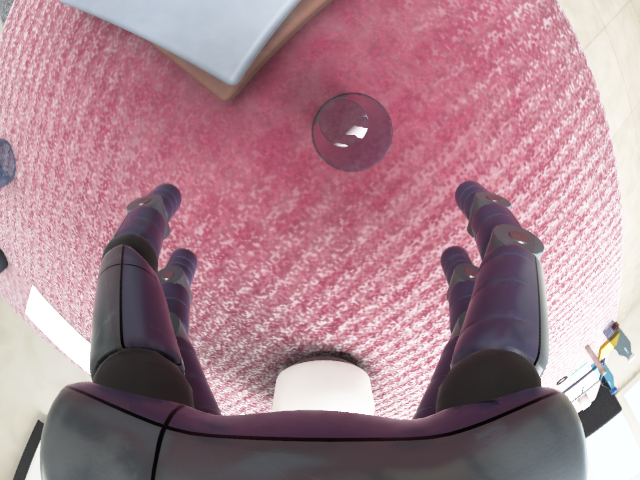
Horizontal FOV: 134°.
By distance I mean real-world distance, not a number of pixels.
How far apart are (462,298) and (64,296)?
2.584 ft

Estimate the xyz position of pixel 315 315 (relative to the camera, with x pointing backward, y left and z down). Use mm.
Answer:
(-454, 8, 129)

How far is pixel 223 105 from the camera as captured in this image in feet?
0.935

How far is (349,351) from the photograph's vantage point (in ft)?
1.668

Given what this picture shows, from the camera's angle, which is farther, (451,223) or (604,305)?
(604,305)

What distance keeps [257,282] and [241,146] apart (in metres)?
0.210

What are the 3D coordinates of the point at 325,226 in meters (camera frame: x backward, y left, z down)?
(-0.369, -0.007, -0.018)

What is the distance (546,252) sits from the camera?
397 millimetres

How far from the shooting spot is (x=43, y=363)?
144.2 centimetres

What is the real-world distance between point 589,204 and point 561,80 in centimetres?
25.5

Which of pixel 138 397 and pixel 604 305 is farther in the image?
pixel 604 305

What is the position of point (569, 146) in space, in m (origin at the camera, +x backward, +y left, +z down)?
(-0.294, -0.406, -0.152)

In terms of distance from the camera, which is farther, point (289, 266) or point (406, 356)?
point (406, 356)

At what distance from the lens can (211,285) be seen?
42.2 centimetres

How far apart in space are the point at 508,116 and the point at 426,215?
0.619ft

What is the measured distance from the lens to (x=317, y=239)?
0.379 metres

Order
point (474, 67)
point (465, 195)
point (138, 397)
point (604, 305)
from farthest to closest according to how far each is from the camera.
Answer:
point (604, 305) > point (474, 67) > point (465, 195) > point (138, 397)

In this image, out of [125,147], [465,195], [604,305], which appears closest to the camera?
[465,195]

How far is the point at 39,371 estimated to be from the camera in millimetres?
1359

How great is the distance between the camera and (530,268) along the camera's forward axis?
0.062m

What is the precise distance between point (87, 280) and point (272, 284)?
41.7 cm

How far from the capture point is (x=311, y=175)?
0.333 m

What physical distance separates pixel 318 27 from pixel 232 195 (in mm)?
236
